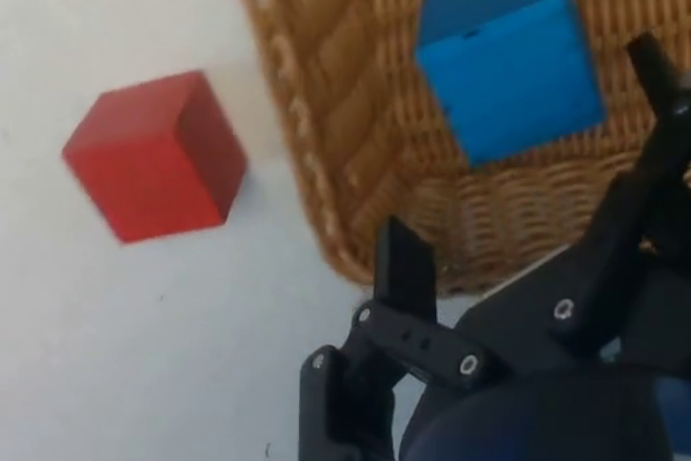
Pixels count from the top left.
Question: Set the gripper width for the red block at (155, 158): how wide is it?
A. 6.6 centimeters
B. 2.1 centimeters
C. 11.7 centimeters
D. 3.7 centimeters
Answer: A

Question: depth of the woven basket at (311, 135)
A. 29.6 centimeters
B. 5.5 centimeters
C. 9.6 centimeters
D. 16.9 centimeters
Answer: A

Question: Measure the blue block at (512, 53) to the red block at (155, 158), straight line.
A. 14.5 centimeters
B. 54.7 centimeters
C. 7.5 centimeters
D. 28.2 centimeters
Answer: A

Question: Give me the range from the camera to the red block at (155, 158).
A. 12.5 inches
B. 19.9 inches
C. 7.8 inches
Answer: A

